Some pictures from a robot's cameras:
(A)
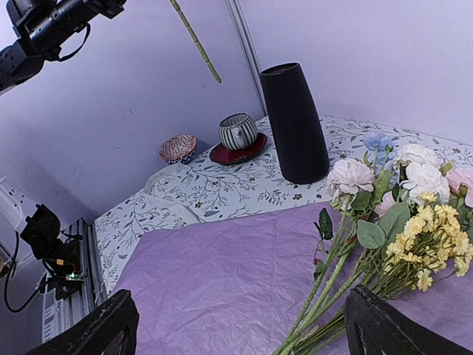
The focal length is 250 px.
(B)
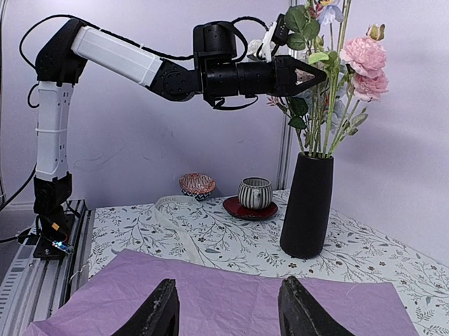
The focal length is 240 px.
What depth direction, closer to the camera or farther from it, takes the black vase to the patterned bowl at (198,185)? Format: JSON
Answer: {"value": "farther"}
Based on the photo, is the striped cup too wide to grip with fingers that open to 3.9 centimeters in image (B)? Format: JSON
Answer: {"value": true}
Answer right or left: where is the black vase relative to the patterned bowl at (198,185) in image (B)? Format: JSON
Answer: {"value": "right"}
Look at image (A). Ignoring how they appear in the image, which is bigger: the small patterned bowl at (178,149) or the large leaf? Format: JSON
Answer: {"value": "small patterned bowl"}
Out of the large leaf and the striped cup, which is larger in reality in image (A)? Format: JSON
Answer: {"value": "striped cup"}
